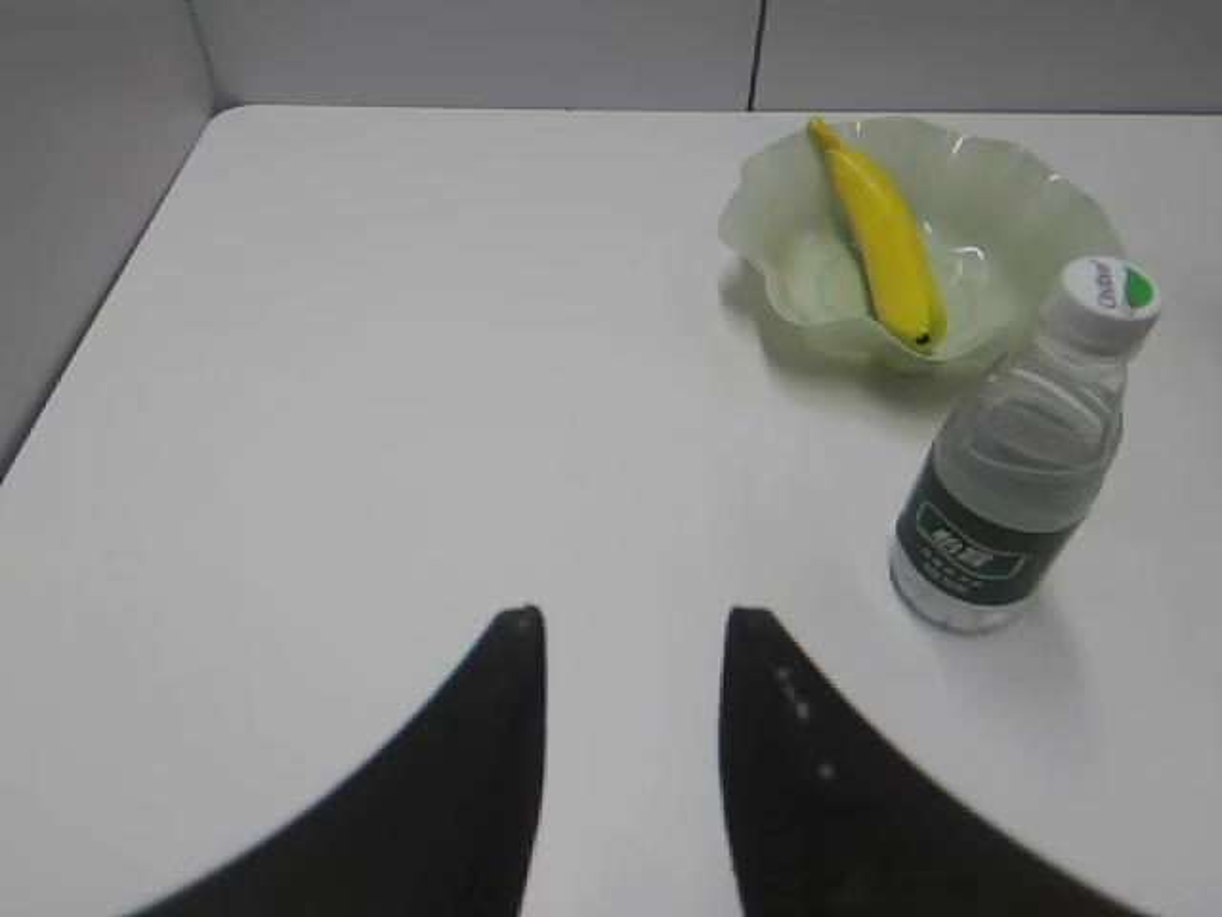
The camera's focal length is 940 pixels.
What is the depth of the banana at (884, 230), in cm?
50.6
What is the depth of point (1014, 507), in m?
0.337
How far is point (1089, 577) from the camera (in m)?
0.422
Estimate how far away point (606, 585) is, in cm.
41.3
